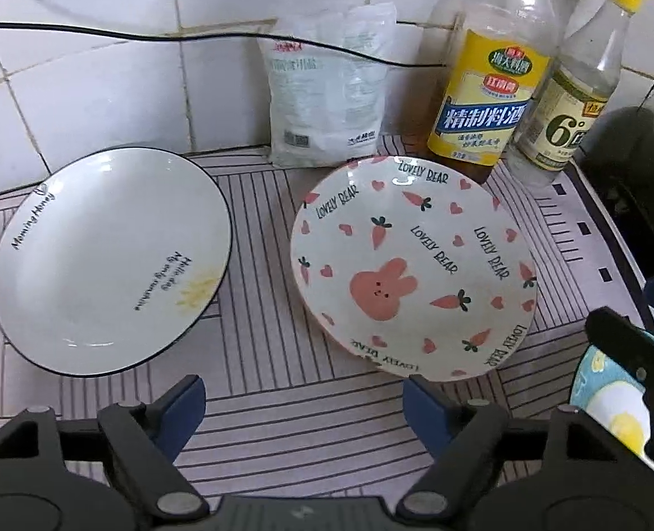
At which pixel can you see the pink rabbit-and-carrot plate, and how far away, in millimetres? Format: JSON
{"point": [412, 266], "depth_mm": 341}
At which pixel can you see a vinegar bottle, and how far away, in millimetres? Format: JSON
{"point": [576, 89], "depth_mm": 304}
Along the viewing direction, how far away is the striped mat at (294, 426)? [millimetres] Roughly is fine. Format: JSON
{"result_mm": 267}
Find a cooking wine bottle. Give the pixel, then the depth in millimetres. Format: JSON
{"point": [490, 73], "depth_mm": 285}
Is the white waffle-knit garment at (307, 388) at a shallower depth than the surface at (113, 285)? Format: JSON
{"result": null}
